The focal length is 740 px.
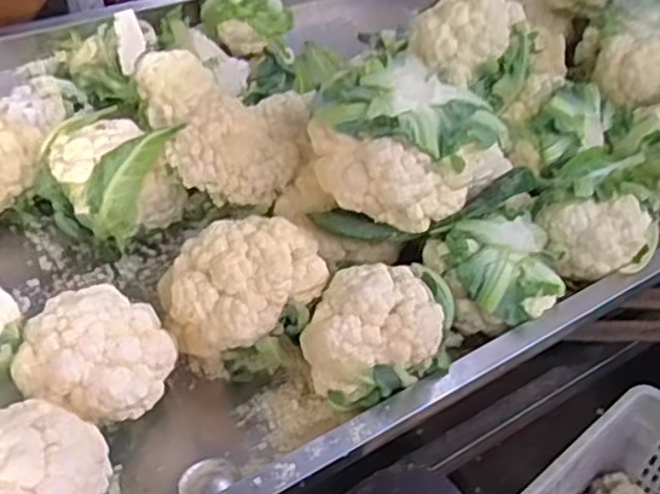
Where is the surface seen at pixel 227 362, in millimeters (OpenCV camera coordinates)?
(-118, 135, 861)

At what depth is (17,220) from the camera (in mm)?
1081

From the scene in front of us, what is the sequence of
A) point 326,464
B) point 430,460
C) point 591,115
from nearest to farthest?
point 326,464, point 430,460, point 591,115

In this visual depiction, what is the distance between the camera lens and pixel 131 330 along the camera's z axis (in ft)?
2.53

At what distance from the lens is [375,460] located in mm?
1176

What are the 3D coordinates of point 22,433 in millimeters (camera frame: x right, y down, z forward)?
(-262, 160, 638)

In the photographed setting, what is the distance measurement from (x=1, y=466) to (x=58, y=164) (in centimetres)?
47.5

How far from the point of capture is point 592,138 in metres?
1.08

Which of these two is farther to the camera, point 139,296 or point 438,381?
point 139,296

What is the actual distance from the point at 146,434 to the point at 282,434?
0.15m

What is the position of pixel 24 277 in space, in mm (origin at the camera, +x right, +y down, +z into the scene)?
(-390, 42, 983)

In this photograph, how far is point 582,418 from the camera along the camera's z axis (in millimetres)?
1313

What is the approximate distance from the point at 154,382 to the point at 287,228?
0.22m

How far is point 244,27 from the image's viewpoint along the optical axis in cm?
142.1

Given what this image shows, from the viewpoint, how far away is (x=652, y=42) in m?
1.28

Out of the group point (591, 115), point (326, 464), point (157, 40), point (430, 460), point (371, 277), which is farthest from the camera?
point (157, 40)

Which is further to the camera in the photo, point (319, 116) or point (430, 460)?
point (430, 460)

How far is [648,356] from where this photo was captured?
115.6 centimetres

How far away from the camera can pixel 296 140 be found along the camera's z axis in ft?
3.25

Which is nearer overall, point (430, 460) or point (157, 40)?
point (430, 460)

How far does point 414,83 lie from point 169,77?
0.45m

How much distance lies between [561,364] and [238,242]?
559 millimetres

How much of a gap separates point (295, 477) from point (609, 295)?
1.682 ft
